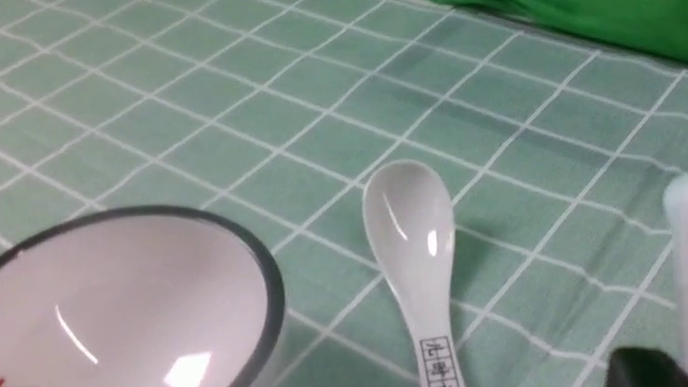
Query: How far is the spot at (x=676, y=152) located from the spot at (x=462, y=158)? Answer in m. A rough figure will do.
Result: About 0.10 m
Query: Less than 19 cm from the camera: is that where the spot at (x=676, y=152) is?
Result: No
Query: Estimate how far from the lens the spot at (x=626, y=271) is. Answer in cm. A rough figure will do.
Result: About 33 cm
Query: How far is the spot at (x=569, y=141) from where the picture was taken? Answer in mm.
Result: About 395 mm
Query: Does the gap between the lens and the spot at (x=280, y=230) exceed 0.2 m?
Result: Yes
